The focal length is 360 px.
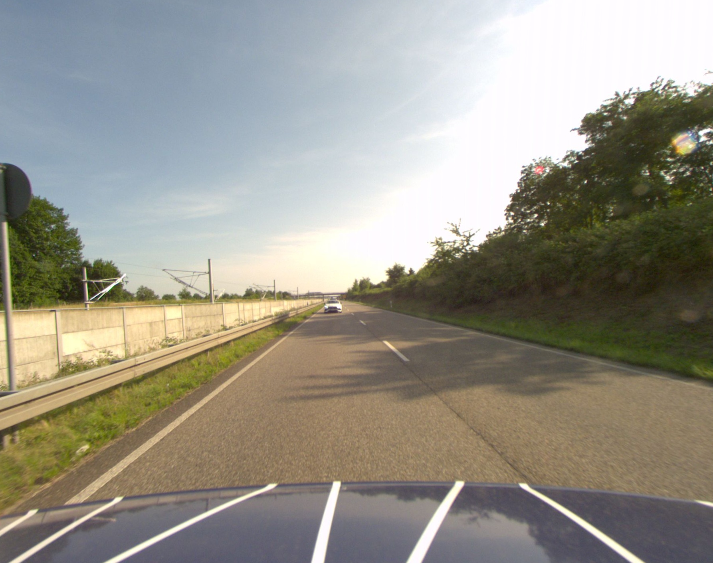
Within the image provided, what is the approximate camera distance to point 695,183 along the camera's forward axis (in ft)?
80.4

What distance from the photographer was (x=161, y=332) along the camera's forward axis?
24.1m

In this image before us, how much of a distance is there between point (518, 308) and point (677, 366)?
12.4m

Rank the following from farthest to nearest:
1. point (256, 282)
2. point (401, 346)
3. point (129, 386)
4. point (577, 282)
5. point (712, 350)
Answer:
1. point (256, 282)
2. point (577, 282)
3. point (401, 346)
4. point (712, 350)
5. point (129, 386)

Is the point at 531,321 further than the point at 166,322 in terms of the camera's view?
No

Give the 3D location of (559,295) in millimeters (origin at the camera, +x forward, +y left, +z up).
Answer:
(19641, -10540, -763)

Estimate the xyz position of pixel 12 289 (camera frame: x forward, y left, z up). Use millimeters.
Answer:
(53415, 53456, -1337)

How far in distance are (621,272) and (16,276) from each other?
80800mm

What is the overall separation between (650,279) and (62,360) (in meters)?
24.2

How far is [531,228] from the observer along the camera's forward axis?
3950 centimetres

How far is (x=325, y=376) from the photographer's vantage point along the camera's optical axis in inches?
303

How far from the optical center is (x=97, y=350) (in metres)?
17.4

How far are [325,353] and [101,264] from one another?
277ft

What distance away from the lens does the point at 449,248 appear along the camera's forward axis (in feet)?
136

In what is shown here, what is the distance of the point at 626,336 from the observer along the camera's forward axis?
1157 cm

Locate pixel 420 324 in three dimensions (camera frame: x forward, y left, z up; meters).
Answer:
(20.56, -3.54, -2.45)

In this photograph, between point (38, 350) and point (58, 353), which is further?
point (58, 353)

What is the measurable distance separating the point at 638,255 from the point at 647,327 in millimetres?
4080

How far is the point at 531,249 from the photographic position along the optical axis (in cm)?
2276

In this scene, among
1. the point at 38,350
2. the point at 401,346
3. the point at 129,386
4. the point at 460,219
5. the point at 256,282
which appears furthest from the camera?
the point at 256,282

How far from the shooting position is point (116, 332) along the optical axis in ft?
62.8

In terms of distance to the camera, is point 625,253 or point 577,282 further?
point 577,282

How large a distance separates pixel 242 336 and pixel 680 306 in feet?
46.5
